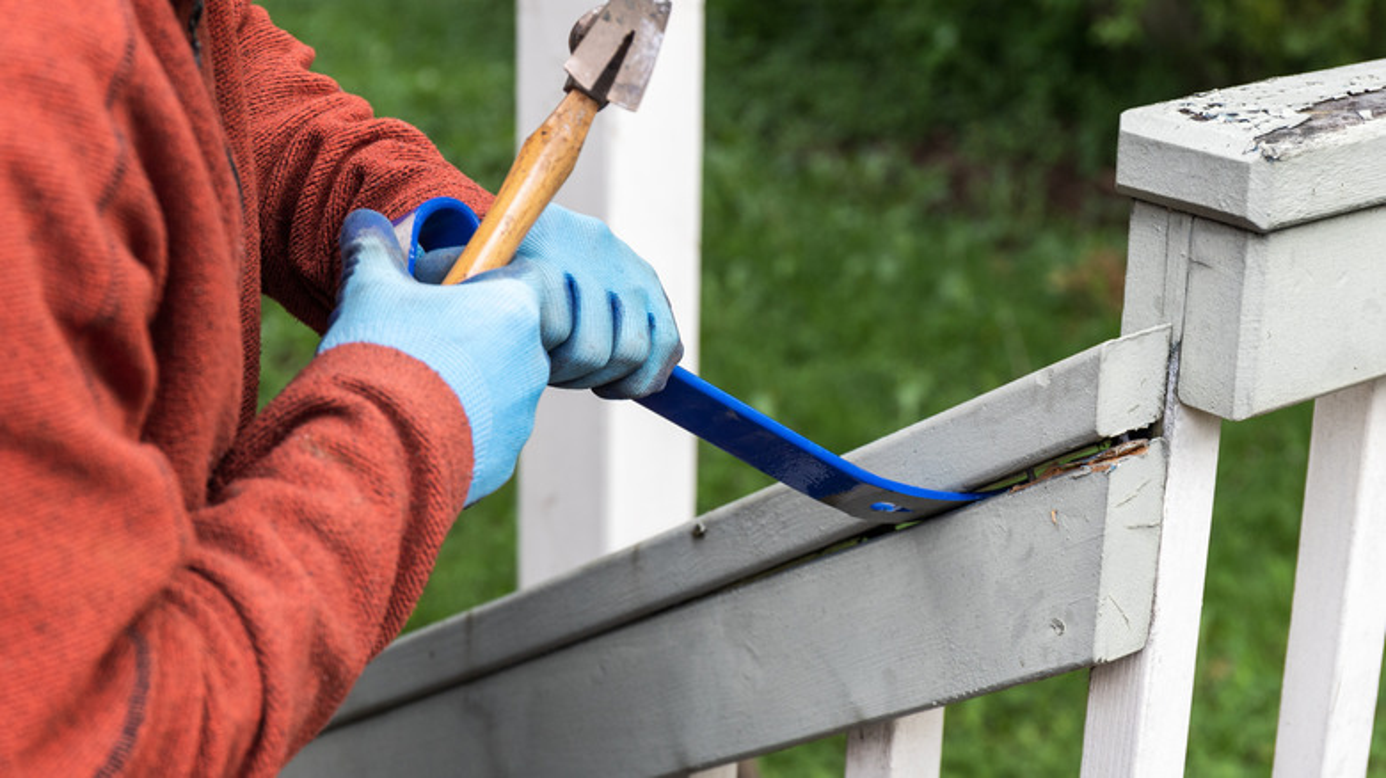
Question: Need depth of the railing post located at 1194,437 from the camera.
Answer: It's roughly 1.23 m from the lens.

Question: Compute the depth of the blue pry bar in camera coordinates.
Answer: 1.31 m, roughly.

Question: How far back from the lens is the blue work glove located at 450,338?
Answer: Around 1.21 m.

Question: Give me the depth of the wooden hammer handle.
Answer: Close to 1.28 m.

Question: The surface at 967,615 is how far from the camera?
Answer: 1.29 m, roughly.

